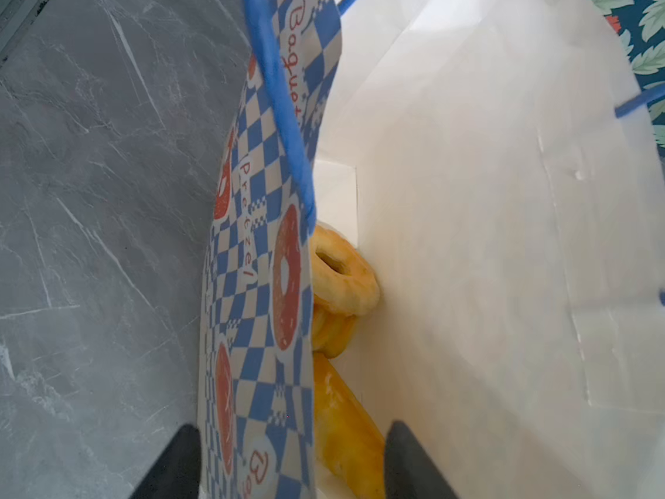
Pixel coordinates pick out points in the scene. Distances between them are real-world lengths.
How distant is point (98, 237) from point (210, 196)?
104 mm

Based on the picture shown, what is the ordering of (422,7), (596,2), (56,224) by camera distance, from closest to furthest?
(422,7), (56,224), (596,2)

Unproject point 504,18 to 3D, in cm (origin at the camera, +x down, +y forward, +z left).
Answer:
(-12.4, 22.6, -9.7)

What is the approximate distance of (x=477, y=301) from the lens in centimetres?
25.4

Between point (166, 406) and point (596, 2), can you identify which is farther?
point (596, 2)

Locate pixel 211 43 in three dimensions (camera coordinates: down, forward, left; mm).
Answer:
(-215, 414, 137)

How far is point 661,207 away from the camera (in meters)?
0.167

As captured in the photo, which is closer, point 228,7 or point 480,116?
point 480,116

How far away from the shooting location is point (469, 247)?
0.262 m

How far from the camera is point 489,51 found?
23.8cm

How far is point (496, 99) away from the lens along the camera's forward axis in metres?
0.239

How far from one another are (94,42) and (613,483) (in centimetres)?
48.6

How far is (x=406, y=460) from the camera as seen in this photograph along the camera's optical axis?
0.278 ft

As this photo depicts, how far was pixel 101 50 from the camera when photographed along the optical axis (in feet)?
1.190

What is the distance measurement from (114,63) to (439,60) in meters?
0.312

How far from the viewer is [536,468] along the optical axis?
0.685 feet

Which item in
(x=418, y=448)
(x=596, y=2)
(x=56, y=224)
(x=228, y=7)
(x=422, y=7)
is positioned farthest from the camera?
(x=596, y=2)

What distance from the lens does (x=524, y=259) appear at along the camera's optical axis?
22.4 centimetres

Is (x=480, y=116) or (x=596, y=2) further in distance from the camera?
(x=596, y=2)

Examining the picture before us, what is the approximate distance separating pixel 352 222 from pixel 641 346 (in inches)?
11.45

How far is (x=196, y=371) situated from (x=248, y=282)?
21.9 centimetres

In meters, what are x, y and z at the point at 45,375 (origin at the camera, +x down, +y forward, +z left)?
(0.090, 0.289, 0.221)

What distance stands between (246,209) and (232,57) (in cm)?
32.8
